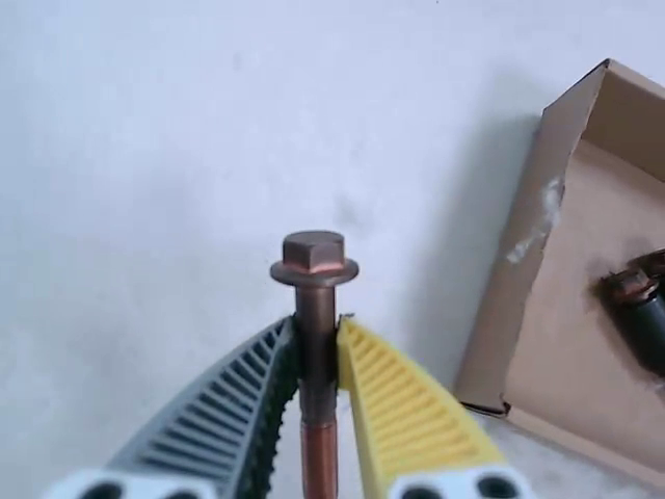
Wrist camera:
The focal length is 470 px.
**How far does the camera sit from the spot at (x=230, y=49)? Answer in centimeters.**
It's about 21.5 centimeters away.

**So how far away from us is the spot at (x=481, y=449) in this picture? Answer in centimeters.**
I'd say 8.1 centimeters.

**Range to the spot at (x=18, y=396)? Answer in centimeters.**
16.1 centimeters, roughly.

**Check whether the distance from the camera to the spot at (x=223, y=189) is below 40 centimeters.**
yes

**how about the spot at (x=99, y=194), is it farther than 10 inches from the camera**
no

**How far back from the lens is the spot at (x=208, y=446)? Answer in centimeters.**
The spot at (x=208, y=446) sits about 8.2 centimeters away.

